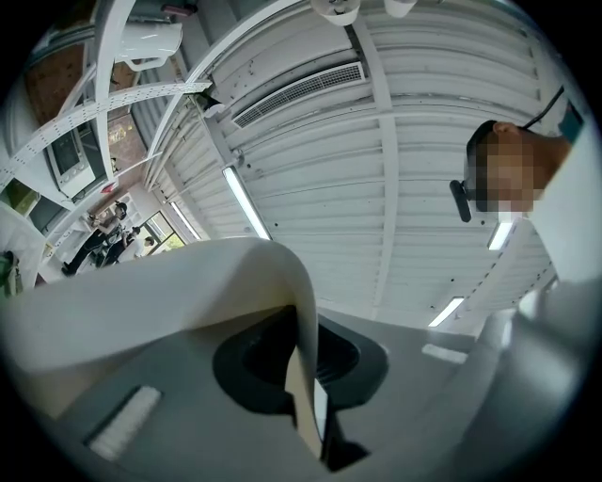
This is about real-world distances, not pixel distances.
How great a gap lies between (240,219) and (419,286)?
3.682 meters

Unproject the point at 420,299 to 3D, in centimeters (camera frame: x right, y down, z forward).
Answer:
(256.6, 125.6, 228.4)

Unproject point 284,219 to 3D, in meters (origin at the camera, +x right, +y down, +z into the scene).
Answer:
(-0.214, -0.322, 2.279)

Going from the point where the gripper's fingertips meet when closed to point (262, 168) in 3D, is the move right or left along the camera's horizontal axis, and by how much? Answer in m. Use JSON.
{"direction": "left", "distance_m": 0.481}

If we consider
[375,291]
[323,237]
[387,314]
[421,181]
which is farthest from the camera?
[387,314]

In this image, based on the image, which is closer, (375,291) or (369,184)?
(369,184)

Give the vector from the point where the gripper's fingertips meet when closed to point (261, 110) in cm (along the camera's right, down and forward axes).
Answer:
(-35.8, -129.0, 95.0)

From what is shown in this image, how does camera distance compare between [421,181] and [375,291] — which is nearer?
[421,181]

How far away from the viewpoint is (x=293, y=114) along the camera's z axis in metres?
1.211

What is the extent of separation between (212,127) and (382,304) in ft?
14.936

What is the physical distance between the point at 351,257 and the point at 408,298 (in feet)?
5.624

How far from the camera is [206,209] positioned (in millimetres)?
2997

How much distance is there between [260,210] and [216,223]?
5.316 ft

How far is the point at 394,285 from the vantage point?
2.309m

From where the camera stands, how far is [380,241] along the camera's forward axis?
1850 mm

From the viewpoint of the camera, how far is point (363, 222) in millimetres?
1772

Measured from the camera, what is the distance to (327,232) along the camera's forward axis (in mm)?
2115

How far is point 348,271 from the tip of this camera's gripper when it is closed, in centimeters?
266.2

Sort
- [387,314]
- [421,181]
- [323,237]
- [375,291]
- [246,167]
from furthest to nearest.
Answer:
1. [387,314]
2. [375,291]
3. [323,237]
4. [246,167]
5. [421,181]

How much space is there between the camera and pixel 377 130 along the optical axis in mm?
1036

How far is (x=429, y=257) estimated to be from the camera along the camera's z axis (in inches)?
65.06

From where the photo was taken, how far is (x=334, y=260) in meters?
2.480

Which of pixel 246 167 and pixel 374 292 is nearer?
pixel 246 167

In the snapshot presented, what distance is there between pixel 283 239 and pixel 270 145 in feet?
5.208

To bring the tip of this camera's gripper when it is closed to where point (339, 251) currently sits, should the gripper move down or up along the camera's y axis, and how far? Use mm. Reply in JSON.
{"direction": "down", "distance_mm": 148}

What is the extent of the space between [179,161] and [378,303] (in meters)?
5.312

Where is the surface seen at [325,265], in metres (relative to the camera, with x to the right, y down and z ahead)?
(0.537, 0.484, 2.654)
